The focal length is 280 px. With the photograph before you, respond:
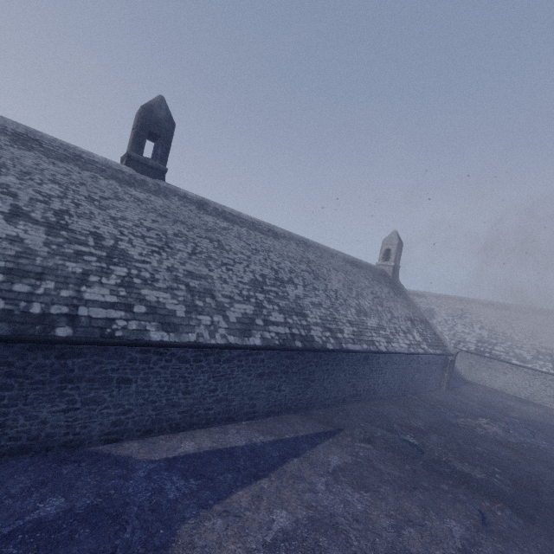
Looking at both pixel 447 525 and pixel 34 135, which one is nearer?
pixel 447 525

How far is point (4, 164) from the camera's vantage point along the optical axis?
8938mm

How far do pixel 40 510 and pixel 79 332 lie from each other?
11.3 ft

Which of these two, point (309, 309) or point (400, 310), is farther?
point (400, 310)

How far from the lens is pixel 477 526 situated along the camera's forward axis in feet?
24.2

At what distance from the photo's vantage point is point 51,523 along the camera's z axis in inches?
200

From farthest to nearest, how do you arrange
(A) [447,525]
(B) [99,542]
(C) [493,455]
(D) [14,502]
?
1. (C) [493,455]
2. (A) [447,525]
3. (D) [14,502]
4. (B) [99,542]

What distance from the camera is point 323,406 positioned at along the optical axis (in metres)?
13.1

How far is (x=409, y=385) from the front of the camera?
1862cm

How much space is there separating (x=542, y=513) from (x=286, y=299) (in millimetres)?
11002

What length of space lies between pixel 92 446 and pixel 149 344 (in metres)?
2.89

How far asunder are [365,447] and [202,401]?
6.29 meters

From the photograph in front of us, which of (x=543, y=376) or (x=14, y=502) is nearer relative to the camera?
(x=14, y=502)

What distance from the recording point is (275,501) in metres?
6.75

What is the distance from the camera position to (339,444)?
10.1 m

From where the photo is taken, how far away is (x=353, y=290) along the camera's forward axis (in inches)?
745

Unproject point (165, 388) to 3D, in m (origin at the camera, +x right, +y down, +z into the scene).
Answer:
(-3.34, 3.34, 8.33)

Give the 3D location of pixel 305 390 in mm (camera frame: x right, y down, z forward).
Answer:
(1281, 5028, 12234)

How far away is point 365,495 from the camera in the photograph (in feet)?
25.2

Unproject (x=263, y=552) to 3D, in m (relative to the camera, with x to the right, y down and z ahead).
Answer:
(-0.26, 5.37, 5.39)

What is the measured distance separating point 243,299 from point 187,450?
546 cm

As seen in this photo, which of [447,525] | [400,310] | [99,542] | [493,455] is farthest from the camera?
[400,310]

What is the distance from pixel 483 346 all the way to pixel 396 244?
573 inches
